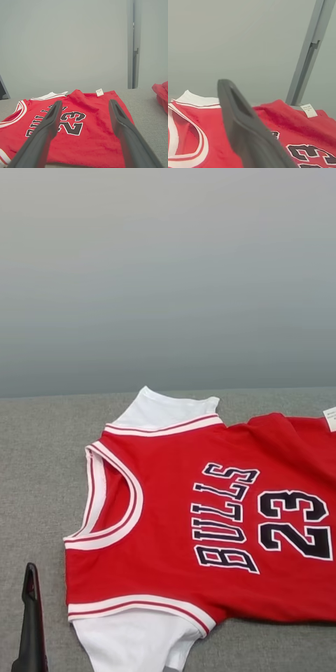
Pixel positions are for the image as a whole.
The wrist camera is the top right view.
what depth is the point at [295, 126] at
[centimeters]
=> Close to 48.8 cm.
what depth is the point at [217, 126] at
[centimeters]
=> Close to 41.8 cm.
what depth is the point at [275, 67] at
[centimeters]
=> Close to 92.7 cm.
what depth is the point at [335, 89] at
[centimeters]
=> Close to 105.6 cm.
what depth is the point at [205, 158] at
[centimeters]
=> Close to 33.1 cm.
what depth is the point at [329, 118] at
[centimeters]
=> Close to 59.2 cm.
